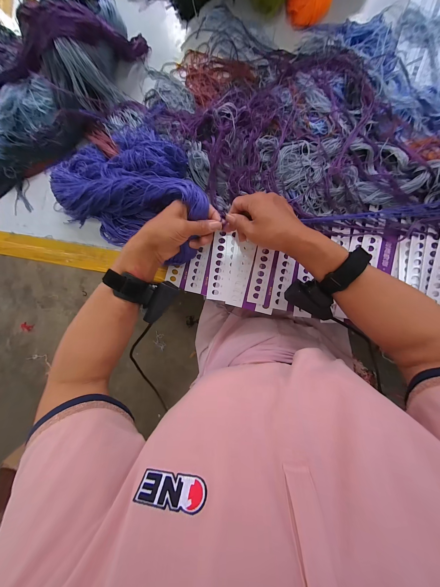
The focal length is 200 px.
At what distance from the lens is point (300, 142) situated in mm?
310

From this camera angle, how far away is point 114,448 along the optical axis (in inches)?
7.35

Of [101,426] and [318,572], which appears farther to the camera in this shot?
[101,426]

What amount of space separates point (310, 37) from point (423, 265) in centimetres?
41.7

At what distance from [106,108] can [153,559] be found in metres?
0.577

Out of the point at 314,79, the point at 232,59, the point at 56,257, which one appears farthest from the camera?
the point at 56,257

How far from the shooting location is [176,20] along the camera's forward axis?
1.140 ft

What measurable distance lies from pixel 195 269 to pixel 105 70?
37.6 centimetres

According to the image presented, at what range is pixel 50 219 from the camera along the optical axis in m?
0.402

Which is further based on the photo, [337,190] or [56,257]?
[56,257]

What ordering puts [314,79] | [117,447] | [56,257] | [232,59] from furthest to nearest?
[56,257] → [232,59] → [314,79] → [117,447]

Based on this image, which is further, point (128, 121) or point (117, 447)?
point (128, 121)

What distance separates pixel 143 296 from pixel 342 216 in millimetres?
347

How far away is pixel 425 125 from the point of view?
30.7 centimetres

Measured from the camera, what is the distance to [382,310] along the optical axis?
25.4 cm

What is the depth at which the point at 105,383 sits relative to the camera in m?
0.282

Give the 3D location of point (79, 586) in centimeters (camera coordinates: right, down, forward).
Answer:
(-8.2, 16.9, 11.3)

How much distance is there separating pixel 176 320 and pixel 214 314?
0.662 metres

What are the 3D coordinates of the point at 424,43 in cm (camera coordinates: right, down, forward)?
(31.9, -39.1, 30.6)

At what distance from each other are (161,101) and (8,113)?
288 mm

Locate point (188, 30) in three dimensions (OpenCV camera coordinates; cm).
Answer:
(-5.6, -46.6, 34.8)

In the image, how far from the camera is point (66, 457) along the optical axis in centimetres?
17.6

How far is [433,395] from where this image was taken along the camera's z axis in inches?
7.51
